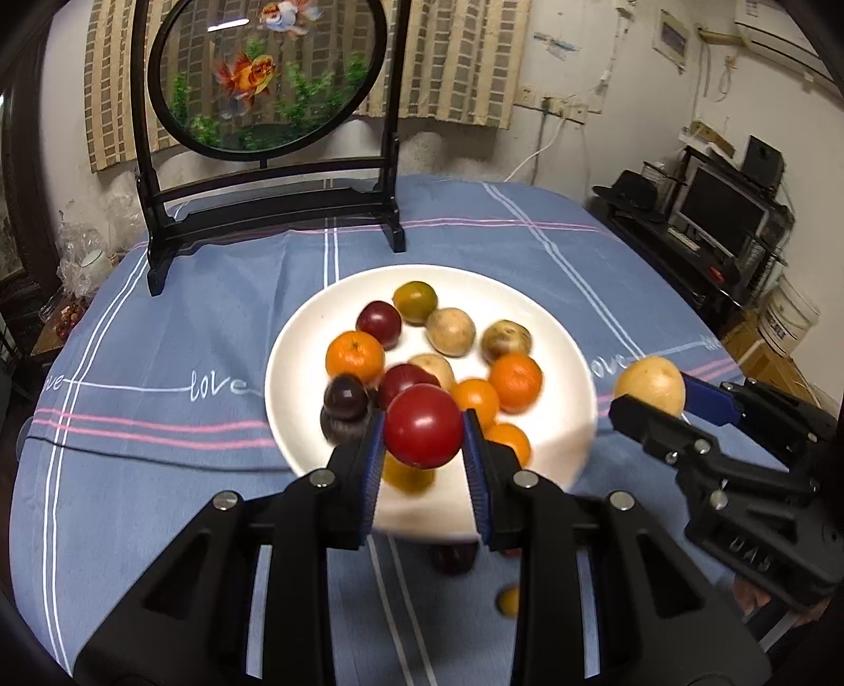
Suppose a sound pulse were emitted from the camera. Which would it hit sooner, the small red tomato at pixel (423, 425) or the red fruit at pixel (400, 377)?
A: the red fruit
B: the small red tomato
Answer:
B: the small red tomato
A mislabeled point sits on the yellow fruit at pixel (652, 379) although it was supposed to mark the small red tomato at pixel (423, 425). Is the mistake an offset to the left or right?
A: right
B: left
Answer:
A: right
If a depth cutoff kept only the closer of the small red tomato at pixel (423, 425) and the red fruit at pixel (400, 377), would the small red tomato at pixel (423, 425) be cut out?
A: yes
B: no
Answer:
B: no
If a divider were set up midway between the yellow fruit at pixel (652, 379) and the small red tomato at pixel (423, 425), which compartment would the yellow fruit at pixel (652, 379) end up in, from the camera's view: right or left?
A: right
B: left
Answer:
A: right
